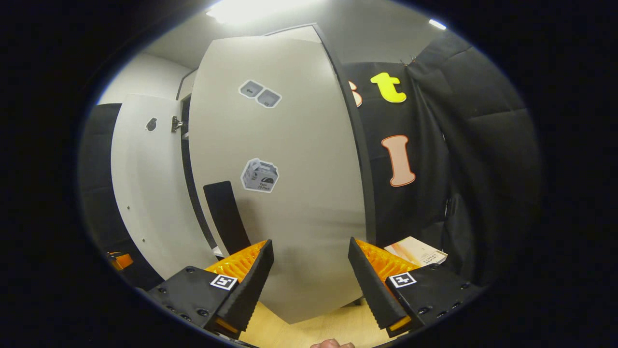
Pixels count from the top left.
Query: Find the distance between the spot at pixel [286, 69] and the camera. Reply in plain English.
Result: Its depth is about 0.220 meters.
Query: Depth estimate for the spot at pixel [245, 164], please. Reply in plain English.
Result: It's about 0.231 meters away.
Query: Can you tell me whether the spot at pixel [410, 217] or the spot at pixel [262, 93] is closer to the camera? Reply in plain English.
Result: It looks like the spot at pixel [262, 93] is nearer.
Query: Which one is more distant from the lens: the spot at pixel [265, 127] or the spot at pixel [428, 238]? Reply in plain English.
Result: The spot at pixel [428, 238] is further away.
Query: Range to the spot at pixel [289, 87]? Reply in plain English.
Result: Looks like 0.224 meters.
